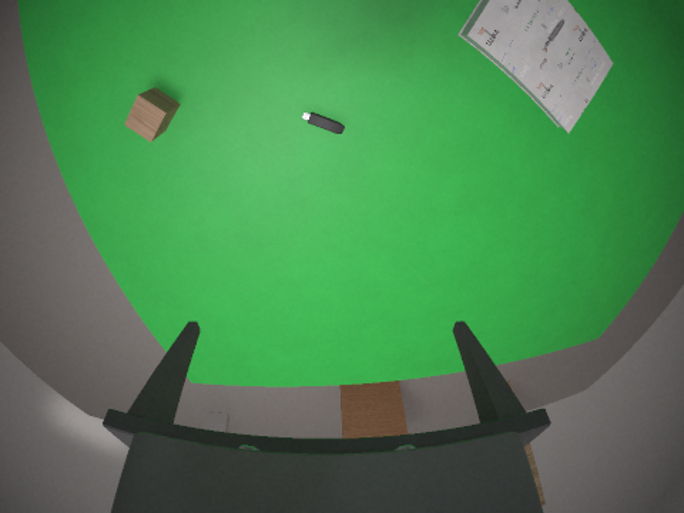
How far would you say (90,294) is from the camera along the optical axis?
1456 millimetres

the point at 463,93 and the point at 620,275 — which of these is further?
the point at 620,275

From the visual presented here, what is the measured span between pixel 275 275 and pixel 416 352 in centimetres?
37.6

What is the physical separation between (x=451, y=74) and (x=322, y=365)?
0.60 metres

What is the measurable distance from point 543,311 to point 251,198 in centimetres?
66.0

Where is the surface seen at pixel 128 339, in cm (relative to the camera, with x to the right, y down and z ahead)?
(-157.4, 62.4, 178.8)

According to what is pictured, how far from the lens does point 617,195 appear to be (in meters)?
0.39

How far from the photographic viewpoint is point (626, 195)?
38.7 cm

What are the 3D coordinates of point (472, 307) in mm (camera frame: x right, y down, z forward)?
(255, 98, 546)

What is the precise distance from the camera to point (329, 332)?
22.14 inches

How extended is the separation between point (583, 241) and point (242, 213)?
1.982 ft

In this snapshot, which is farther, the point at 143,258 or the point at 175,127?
the point at 143,258

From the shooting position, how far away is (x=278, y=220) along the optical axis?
0.39 meters

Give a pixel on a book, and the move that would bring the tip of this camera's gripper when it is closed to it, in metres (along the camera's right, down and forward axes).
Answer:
[535,64], offset (0.224, -0.238, 0.138)

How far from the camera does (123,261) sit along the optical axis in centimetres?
41.3

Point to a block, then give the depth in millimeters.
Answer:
(151, 114), 242 millimeters

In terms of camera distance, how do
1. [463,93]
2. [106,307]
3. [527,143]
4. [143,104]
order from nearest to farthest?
[143,104]
[463,93]
[527,143]
[106,307]

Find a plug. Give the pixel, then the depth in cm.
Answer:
[324, 123], 30.2 cm

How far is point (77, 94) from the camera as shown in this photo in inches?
9.15

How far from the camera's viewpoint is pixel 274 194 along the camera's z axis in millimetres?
364
